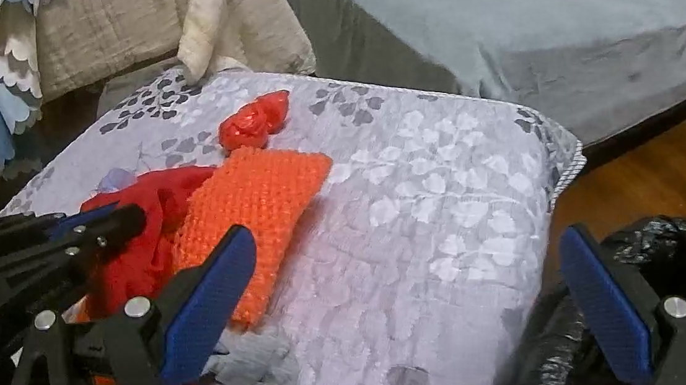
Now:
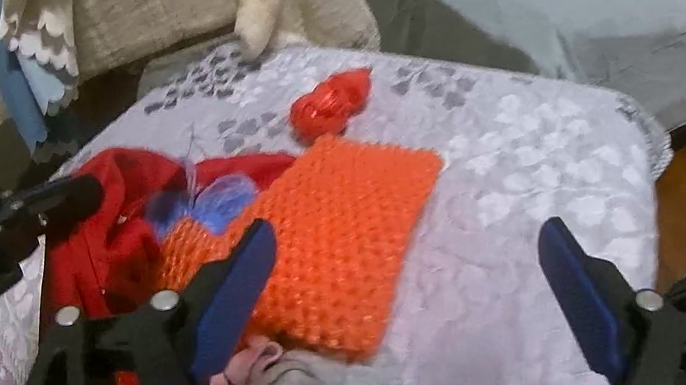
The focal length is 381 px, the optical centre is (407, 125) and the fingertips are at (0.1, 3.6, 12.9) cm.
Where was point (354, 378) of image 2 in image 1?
[246, 342]
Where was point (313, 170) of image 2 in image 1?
[225, 178]
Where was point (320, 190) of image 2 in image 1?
[228, 194]
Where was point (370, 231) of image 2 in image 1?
[259, 225]
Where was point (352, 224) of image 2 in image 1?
[246, 220]
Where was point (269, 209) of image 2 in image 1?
[190, 213]
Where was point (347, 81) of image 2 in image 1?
[268, 103]
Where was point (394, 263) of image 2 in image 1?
[274, 251]
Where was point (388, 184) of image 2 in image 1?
[279, 187]
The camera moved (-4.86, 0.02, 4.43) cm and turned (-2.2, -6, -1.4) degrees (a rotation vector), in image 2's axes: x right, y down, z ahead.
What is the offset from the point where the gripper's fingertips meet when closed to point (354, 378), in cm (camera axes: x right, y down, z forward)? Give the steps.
In image 1: (246, 342)
Lens distortion: too large to triangulate
Depth by eye ≈ 13.6 cm
Right of the camera ≈ -2.3 cm
Down from the camera ≈ 10.9 cm
From the fingertips = (right, down, depth) − fingertips = (-2.3, 10.9, 13.6) − (0.1, 3.6, 12.9) = (-2.4, 7.3, 0.7) cm
Between the fingers? no
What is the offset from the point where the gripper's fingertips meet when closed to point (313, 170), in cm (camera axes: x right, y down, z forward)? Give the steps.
In image 1: (225, 178)
Lens distortion: too large to triangulate
Depth by eye ≈ 21.5 cm
Right of the camera ≈ -5.5 cm
Down from the camera ≈ 2.6 cm
From the fingertips = (right, down, depth) − fingertips = (-5.5, 2.6, 21.5) − (0.1, 3.6, 12.9) = (-5.6, -1.0, 8.6) cm
Between the fingers? no
